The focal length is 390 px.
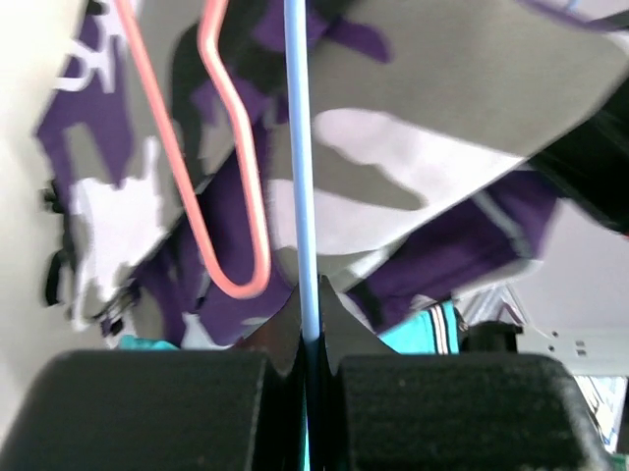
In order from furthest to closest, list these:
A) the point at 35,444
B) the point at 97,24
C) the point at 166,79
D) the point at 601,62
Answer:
1. the point at 97,24
2. the point at 166,79
3. the point at 601,62
4. the point at 35,444

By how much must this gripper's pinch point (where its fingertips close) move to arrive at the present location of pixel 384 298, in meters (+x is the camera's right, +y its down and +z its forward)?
(0.035, 0.012, 0.043)

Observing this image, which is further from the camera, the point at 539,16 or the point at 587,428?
the point at 539,16

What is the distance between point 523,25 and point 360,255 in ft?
0.292

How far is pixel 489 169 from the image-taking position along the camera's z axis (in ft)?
0.412

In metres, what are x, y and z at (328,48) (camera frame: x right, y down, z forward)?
(0.004, -0.070, 0.140)

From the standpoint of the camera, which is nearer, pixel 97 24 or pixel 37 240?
pixel 97 24

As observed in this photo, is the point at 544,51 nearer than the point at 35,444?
No

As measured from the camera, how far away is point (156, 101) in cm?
16.6

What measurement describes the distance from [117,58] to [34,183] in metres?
0.232

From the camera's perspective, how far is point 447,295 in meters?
0.179

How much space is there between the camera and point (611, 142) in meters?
0.133

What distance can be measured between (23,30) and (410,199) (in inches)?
17.59

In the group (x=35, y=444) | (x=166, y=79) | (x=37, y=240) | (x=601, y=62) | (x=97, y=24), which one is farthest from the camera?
(x=37, y=240)

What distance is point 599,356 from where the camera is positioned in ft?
1.385

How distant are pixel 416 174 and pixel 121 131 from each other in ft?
0.489

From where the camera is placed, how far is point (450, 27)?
12.3 centimetres

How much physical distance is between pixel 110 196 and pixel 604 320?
841 mm

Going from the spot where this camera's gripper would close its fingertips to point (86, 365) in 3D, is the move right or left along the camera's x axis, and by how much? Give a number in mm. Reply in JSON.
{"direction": "left", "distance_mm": 19}

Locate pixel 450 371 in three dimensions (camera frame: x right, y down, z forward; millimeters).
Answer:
(12, 12, 33)

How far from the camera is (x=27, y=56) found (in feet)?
1.217

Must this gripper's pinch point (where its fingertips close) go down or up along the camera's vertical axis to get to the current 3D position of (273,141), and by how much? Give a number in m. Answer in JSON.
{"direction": "up", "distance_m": 0.056}

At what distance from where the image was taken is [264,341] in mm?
85

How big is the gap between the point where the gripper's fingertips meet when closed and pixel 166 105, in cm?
10.0

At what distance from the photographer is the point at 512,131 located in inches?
4.80

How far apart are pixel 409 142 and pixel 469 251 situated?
0.217 feet

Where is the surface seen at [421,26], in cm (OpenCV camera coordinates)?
(3.4, -7.1, 12.6)
